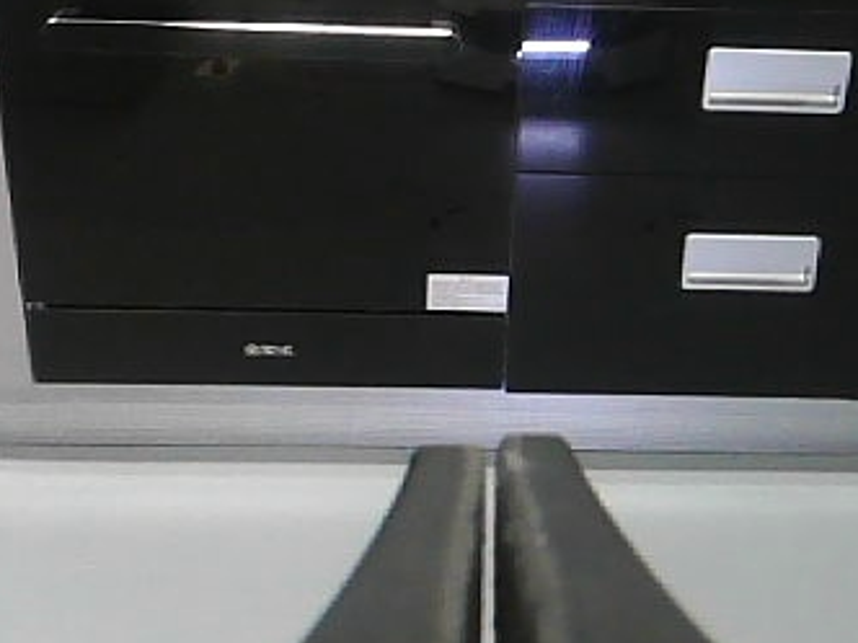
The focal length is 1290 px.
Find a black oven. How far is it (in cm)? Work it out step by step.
Location: (259, 91)
Endpoints: (5, 136), (512, 143)
Size in pixels = sqrt((512 - 5)^2 + (143 - 136)^2) = 507 px
Physical size: about 57.2 cm
Depth = focal length * physical size / size in pixels = 1290 * 57.2 / 507 = 145.5 cm
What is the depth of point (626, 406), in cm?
167.3
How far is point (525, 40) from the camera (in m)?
1.443
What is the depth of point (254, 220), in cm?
152.5
